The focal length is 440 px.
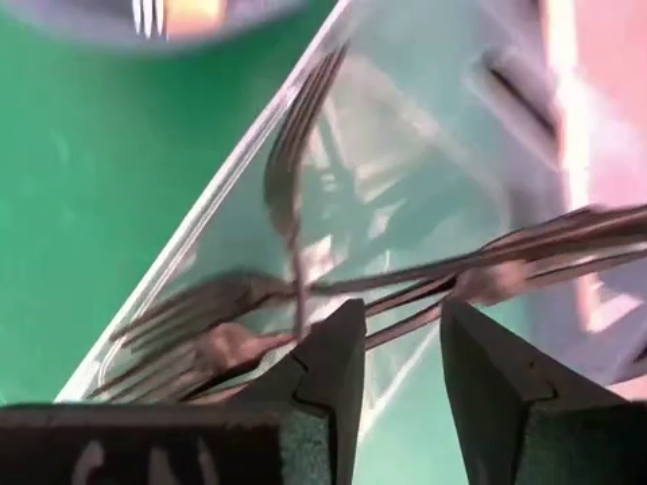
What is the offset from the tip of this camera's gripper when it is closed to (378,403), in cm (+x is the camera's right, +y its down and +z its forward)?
(0.6, 5.5, 9.1)

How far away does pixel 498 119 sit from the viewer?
0.187 m

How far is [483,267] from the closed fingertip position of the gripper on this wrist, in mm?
48

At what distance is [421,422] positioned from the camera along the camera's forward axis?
0.206 m

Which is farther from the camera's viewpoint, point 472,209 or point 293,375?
point 472,209

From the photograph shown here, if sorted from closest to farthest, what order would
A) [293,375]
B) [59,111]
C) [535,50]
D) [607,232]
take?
[293,375]
[607,232]
[59,111]
[535,50]

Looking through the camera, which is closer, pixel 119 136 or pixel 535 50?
pixel 119 136

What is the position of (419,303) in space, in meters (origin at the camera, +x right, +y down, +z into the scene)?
(0.038, 0.024, 0.166)

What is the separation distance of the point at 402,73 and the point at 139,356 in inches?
6.05

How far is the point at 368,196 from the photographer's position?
0.183m

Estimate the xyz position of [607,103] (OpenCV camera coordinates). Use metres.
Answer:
(0.137, -0.067, 0.198)

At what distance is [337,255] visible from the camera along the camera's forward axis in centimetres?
18.6

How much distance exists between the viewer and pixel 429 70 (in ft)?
0.578

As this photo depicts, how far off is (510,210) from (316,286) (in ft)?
0.321

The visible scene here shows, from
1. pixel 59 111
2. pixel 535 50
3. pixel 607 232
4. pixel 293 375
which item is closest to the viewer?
pixel 293 375

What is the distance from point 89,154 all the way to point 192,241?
0.046m

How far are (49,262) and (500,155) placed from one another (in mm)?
187

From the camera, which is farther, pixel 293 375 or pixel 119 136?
pixel 119 136

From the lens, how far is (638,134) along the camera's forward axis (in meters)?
0.206

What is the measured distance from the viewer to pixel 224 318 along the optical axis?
0.175 meters

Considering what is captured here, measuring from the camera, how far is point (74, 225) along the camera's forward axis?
16.4 centimetres

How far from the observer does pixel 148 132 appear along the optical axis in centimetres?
16.1

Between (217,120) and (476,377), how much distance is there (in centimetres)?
13.1

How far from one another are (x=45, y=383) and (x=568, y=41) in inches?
10.31

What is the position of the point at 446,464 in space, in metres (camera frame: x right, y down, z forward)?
(0.063, 0.113, 0.215)

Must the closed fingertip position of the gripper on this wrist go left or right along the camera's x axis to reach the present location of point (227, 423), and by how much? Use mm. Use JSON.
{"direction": "left", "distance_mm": 27}

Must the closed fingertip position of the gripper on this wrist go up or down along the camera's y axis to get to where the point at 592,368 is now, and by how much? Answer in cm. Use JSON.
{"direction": "down", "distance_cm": 4.2}
